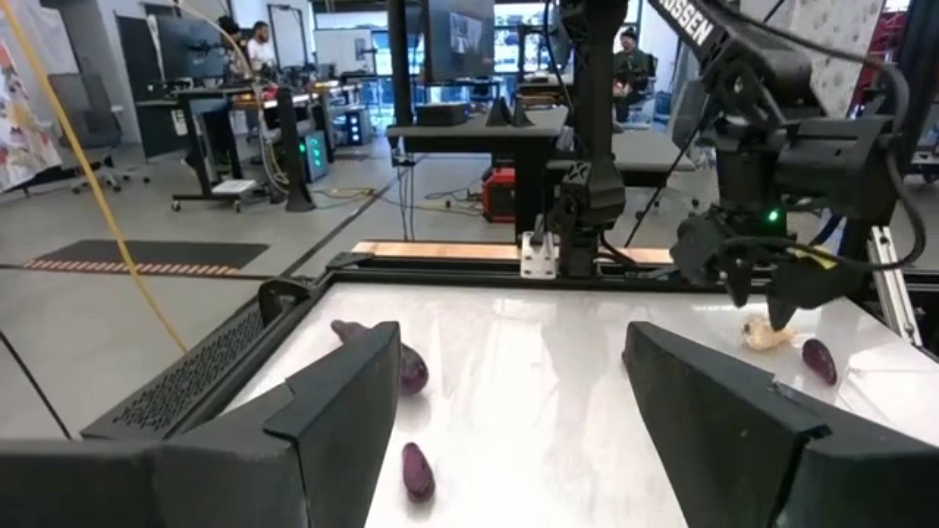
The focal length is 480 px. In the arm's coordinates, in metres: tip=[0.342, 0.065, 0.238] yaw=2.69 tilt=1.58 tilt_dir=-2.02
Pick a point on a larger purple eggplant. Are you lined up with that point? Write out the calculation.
Larger purple eggplant: at (415, 371)
Where the gripper would land if lowered vertically: below the picture
Gap right in the picture ≈ -0.074 m
Gap up in the picture ≈ 0.297 m
Picture right, in the arm's axes = (cos(yaw), sin(yaw)) = (cos(2.69), sin(2.69)) = (-0.900, 0.436)
Picture up, in the arm's axes = (-sin(yaw), cos(yaw)) = (-0.436, -0.900)
Move = gap right × picture right + gap up × picture up = -0.074 × (-0.900, 0.436) + 0.297 × (-0.436, -0.900) = (-0.063, -0.300) m
Goal = tip + move = (0.342, 0.065) + (-0.063, -0.300) = (0.279, -0.235) m
Length of the move = √((-0.063)² + (-0.300)²) = 0.307 m
Lined up (within 0.02 m)? 0.307 ≥ 0.02, so no
